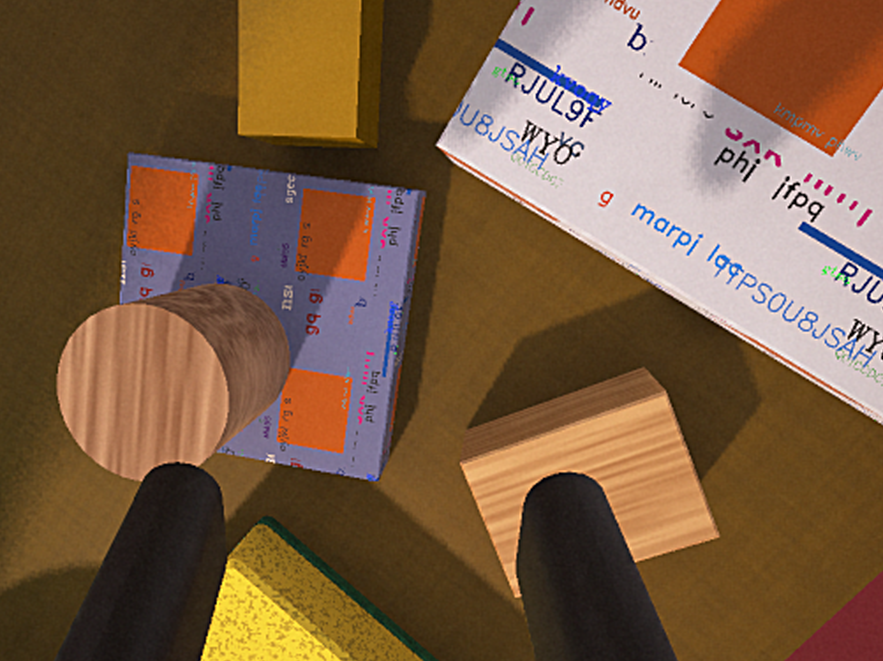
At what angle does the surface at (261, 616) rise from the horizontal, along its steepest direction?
~0 degrees
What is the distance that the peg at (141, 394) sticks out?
~5.1 centimetres
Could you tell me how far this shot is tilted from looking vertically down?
~10 degrees
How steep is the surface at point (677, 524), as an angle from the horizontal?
~0 degrees
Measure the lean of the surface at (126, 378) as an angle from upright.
~90 degrees
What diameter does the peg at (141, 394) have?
~4.3 centimetres
